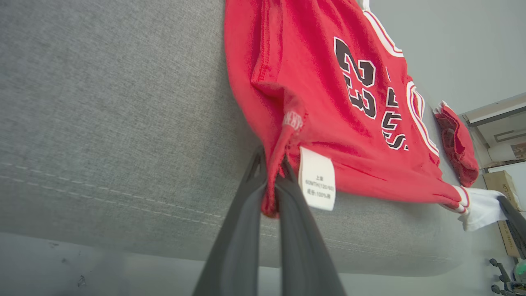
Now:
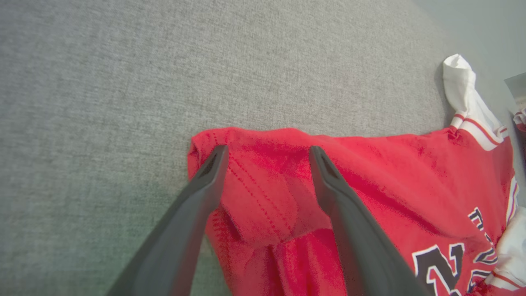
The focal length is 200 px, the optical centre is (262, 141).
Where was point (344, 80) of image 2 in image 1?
out of view
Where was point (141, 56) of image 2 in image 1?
out of view
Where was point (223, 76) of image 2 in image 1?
out of view
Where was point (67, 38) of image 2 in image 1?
out of view
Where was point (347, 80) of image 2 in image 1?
out of view
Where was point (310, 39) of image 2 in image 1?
out of view
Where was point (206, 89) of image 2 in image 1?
out of view
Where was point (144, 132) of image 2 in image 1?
out of view
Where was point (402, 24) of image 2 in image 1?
out of view
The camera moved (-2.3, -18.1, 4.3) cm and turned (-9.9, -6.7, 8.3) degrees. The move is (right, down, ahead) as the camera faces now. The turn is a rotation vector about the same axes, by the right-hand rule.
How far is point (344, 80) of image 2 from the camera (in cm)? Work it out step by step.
Same point in image 1: out of view, so can't triangulate
Estimated depth ≈ 15.8 cm
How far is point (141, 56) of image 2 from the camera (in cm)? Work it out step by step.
Same point in image 1: out of view, so can't triangulate
Estimated depth ≈ 10.2 cm
